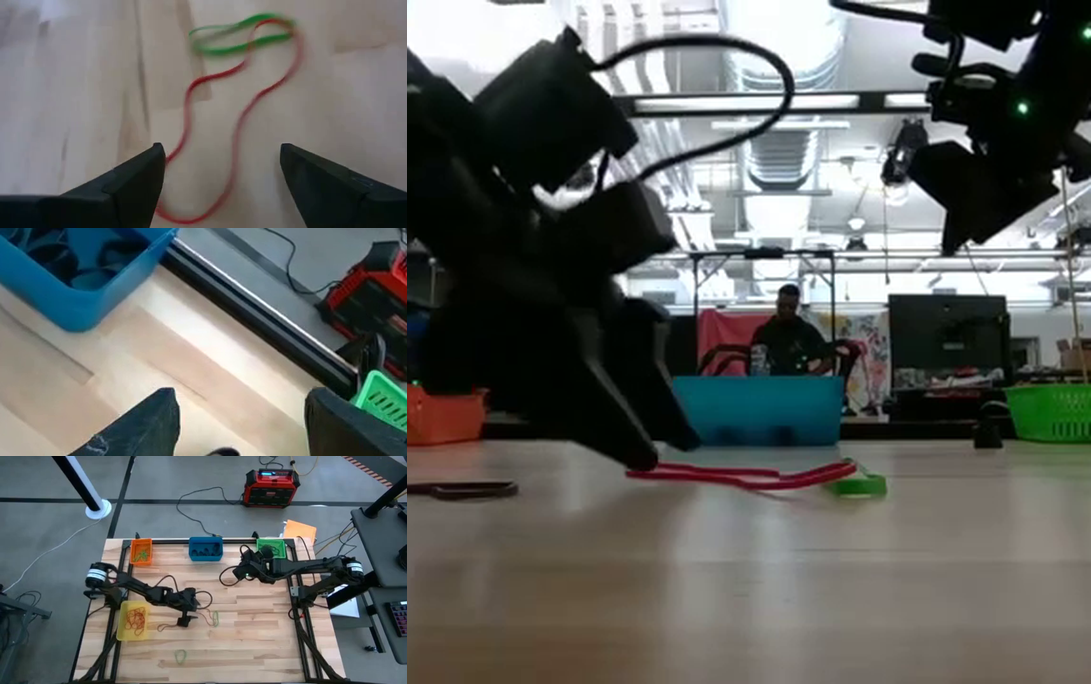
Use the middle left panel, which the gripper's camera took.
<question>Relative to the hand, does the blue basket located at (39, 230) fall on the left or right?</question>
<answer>Left.</answer>
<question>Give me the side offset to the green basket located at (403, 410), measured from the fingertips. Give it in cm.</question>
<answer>Right by 15 centimetres.</answer>
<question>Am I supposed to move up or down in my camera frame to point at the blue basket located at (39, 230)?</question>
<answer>Up.</answer>
